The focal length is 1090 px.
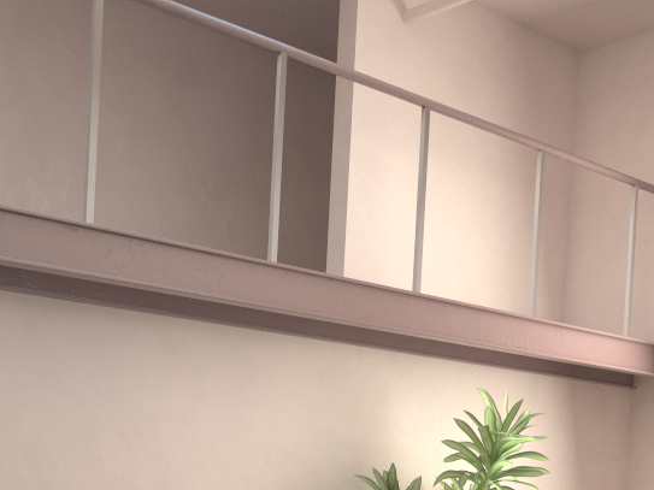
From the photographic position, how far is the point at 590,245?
7386 mm

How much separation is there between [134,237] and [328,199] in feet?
13.0

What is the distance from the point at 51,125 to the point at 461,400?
9.91 ft

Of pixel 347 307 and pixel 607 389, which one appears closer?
pixel 347 307

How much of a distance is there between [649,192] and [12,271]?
385 centimetres

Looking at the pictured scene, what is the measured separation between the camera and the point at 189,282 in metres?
4.77

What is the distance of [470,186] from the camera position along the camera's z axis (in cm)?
702

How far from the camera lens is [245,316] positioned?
5.75m

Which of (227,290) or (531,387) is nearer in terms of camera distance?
(227,290)

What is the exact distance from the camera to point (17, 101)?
23.5 ft

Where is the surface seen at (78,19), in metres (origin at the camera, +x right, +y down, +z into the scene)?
(-1.50, -1.33, 7.50)

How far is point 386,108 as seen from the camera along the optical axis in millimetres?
6658

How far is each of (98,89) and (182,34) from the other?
11.1ft

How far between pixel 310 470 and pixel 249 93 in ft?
10.7

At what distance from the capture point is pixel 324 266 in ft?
27.7

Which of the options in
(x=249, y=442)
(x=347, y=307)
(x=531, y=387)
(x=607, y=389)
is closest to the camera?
(x=347, y=307)

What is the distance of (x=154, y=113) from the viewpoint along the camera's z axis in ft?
25.4

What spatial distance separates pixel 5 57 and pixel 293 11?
1.79 m

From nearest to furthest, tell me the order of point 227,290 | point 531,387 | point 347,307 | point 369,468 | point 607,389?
point 227,290
point 347,307
point 369,468
point 531,387
point 607,389

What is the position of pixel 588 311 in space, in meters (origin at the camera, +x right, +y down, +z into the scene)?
(1.74, 0.42, 7.29)

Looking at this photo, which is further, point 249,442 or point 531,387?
point 531,387

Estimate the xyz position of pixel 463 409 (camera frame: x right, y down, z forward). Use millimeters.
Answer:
(758, 910, 6113)

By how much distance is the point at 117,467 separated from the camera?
5.21m
